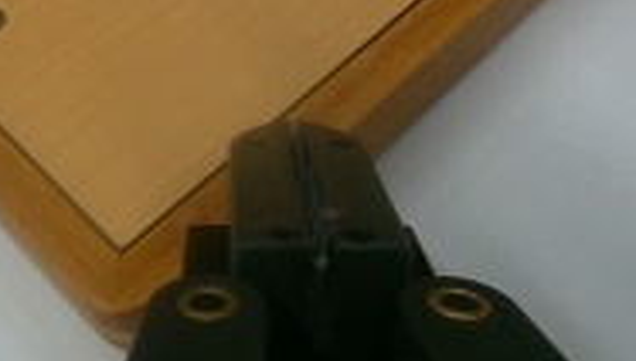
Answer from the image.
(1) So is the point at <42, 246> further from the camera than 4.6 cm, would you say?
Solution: Yep.
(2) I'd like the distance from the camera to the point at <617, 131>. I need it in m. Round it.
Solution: 0.14 m or so.
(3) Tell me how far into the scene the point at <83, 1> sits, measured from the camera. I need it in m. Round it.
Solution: Somewhere near 0.11 m.
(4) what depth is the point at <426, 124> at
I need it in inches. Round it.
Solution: Close to 6 in.
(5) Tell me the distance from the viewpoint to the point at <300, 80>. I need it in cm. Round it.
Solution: Around 10 cm.
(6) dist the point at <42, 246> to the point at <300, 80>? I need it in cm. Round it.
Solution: That's roughly 4 cm.
